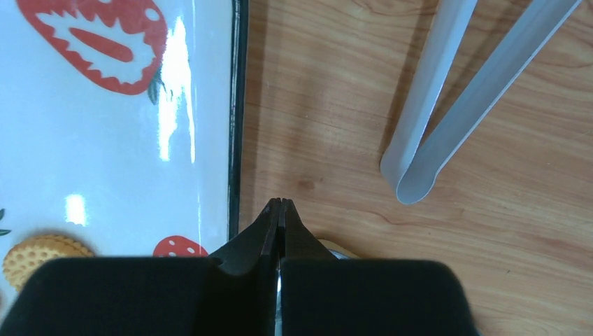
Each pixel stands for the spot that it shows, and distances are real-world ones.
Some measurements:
Measured point to point, point (185, 203) and point (459, 183) are 0.155 meters apart.
The estimated depth of point (185, 203) from the camera is 0.166 meters.
The estimated distance from point (49, 207) to point (563, 78) is 0.277 meters.
